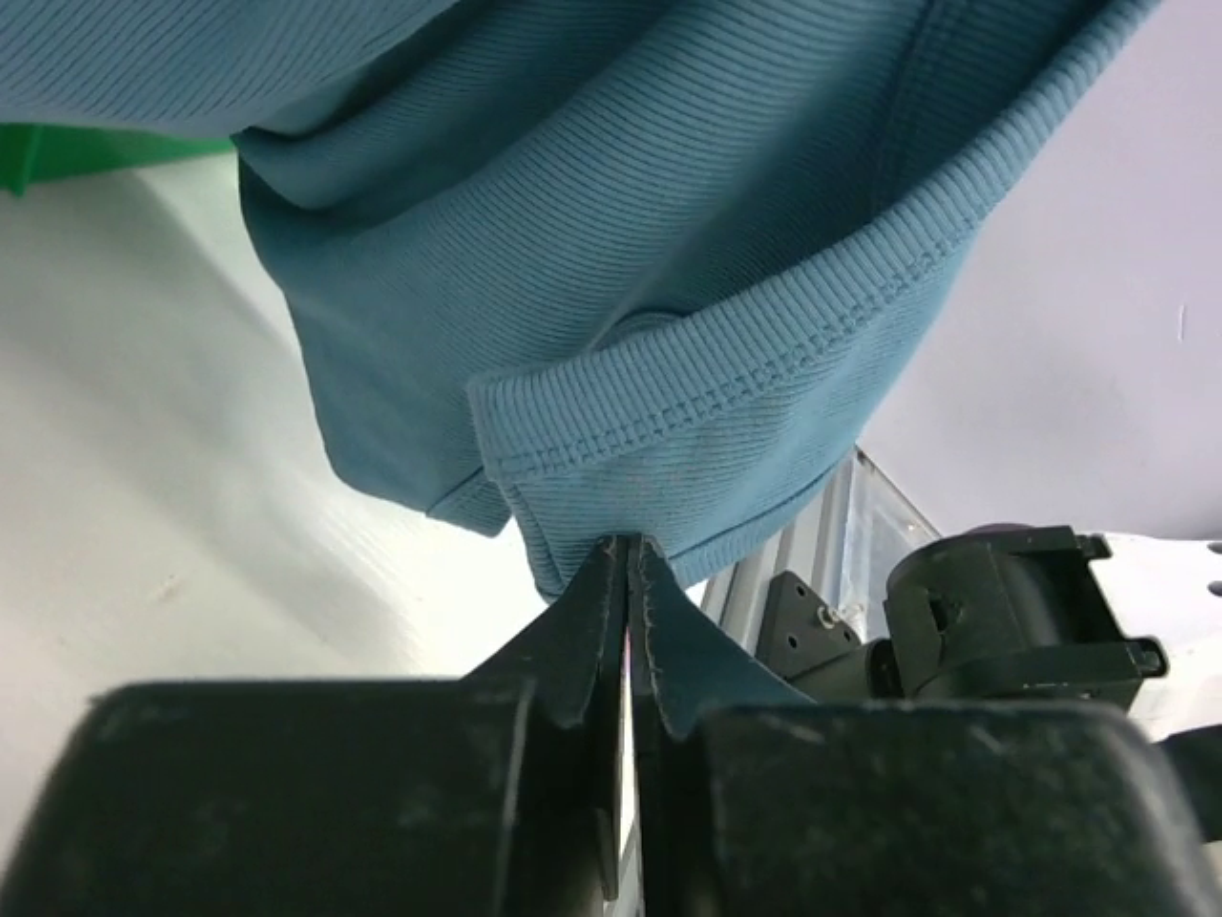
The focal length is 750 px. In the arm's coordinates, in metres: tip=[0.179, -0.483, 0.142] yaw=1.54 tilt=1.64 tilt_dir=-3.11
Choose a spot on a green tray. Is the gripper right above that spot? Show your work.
Green tray: at (35, 153)
Spot straight below the gripper: (625, 555)
Offset right in the picture ≈ -0.156 m
Offset up in the picture ≈ 0.129 m
Picture right, in the arm's axes = (cos(yaw), sin(yaw)) = (cos(1.54), sin(1.54)) = (0.031, 1.000)
Picture up, in the arm's axes = (-sin(yaw), cos(yaw)) = (-1.000, 0.031)
Move = offset right · picture right + offset up · picture up = -0.156 · (0.031, 1.000) + 0.129 · (-1.000, 0.031) = (-0.134, -0.152) m
New position = tip + move = (0.179, -0.483) + (-0.134, -0.152) = (0.045, -0.635) m
Distance to move = √((-0.134)² + (-0.152)²) = 0.203 m
Lined up (within 0.02 m)? 0.203 ≥ 0.02, so no
